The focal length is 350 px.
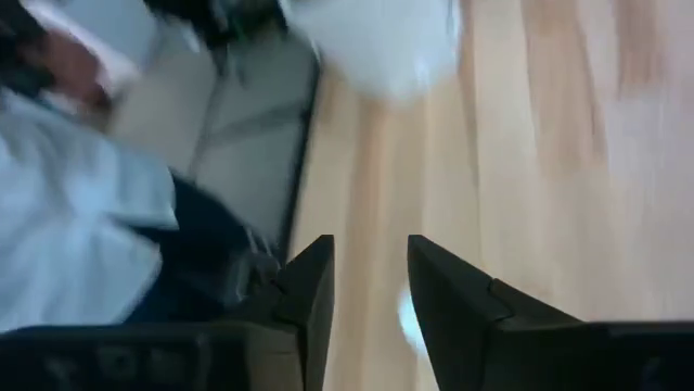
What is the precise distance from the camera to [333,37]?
1.013 feet

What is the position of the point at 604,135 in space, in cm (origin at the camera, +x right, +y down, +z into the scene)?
(18.0, -4.0, 24.2)

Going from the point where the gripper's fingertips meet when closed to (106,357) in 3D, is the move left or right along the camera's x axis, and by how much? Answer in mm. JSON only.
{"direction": "left", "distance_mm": 34}

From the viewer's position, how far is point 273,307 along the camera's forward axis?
0.064 meters

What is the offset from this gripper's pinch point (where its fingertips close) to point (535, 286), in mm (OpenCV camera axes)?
(114, 43, 121)

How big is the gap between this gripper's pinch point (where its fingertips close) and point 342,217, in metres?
0.233

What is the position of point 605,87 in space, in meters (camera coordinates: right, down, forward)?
(0.190, -0.076, 0.254)

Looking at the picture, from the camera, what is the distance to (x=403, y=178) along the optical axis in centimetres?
32.0

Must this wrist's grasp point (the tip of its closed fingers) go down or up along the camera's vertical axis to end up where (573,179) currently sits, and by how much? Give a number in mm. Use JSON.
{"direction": "up", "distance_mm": 27}

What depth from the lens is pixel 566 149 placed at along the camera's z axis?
25.3 centimetres

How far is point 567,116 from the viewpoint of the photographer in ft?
0.857

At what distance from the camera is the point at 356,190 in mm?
345

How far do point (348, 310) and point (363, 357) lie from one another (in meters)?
0.040

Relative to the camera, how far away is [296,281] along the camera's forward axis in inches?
2.92

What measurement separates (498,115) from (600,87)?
7.1 cm

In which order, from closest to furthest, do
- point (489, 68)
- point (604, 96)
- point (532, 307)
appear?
point (532, 307)
point (604, 96)
point (489, 68)

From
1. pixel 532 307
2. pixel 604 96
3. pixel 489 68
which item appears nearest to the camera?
pixel 532 307

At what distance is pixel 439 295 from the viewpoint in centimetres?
8.0

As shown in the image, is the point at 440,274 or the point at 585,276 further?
the point at 585,276

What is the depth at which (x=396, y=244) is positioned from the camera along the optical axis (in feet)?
0.977

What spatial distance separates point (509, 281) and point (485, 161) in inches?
3.80

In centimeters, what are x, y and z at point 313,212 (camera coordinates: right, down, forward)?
(-3.2, 2.0, 36.4)

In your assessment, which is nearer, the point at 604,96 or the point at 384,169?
the point at 604,96

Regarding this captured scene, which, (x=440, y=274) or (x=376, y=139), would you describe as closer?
(x=440, y=274)

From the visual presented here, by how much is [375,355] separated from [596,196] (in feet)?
0.630

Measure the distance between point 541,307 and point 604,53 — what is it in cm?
28.7

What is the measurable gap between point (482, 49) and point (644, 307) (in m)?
0.242
